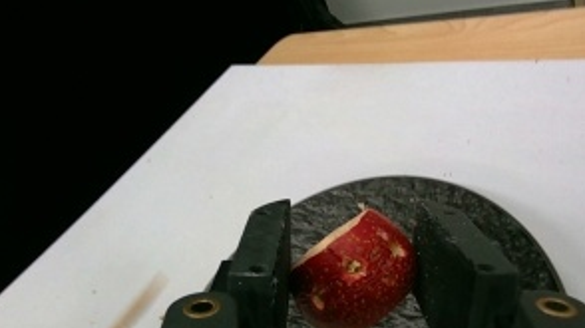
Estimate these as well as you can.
the fruit @ (351, 275) est. width (cm) ... 3
depth to the fruit @ (351, 275) (cm) ... 9
